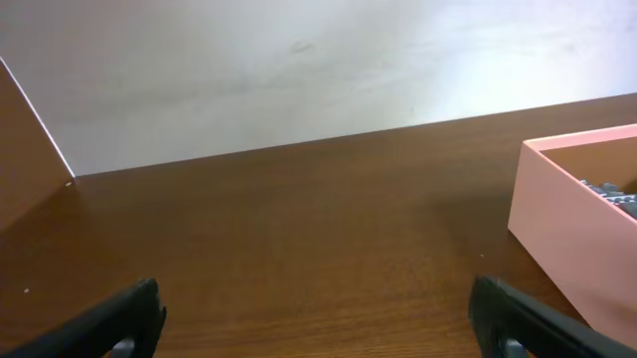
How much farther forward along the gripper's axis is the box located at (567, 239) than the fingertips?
Looks like 0.131 meters.
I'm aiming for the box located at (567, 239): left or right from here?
Right, no doubt.
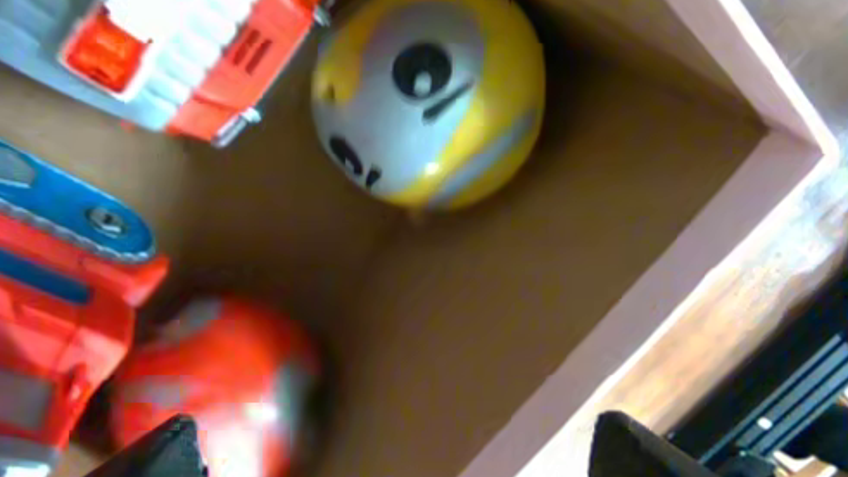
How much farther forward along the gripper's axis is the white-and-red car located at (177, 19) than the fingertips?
Looks like 0.019 meters.
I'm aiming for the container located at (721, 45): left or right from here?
Right, no doubt.
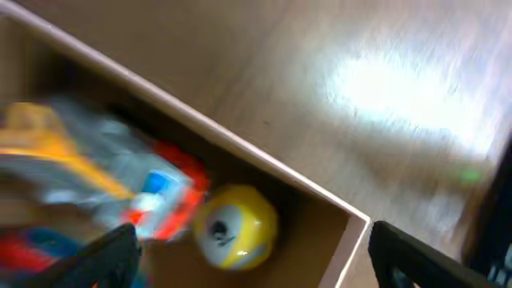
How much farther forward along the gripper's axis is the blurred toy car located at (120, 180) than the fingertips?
Looks like 0.031 meters.
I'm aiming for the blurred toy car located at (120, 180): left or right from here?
Left, no doubt.
